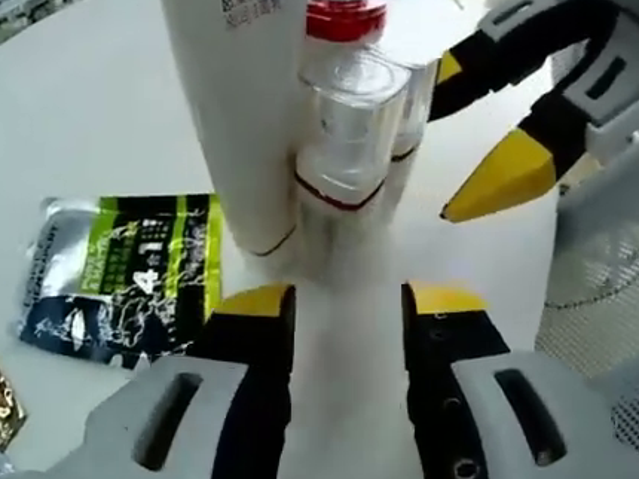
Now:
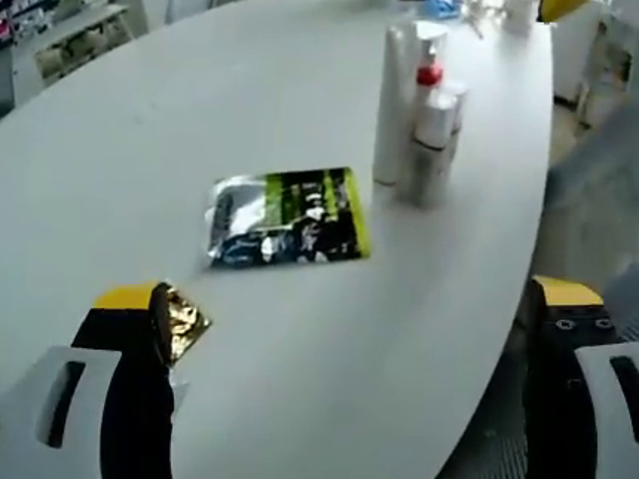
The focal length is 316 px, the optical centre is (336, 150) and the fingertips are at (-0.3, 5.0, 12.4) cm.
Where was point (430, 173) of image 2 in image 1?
[340, 241]
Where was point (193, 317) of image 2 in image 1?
[12, 401]
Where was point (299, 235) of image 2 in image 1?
[118, 317]
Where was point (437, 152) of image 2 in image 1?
[349, 209]
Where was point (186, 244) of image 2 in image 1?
[7, 296]
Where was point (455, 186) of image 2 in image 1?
[401, 246]
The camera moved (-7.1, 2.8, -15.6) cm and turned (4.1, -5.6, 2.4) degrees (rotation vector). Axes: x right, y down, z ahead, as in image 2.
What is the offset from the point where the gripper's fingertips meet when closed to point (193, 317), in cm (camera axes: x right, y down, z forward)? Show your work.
In image 1: (12, 401)
Lens distortion: too large to triangulate
Depth by eye ≈ 21.9 cm
Right of the camera ≈ -12.0 cm
Down from the camera ≈ 14.1 cm
From the fingertips = (right, down, depth) − fingertips = (-12.0, 14.1, 21.9) − (-0.3, 5.0, 12.4) = (-11.7, 9.1, 9.5) cm
Between the fingers? no
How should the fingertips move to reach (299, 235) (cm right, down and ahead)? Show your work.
In image 1: (118, 317)
Lens distortion: too large to triangulate
Depth by eye ≈ 28.7 cm
Right of the camera ≈ -3.5 cm
Down from the camera ≈ 7.9 cm
From the fingertips = (right, down, depth) − fingertips = (-3.5, 7.9, 28.7) − (-0.3, 5.0, 12.4) = (-3.2, 2.9, 16.3) cm
Between the fingers? no
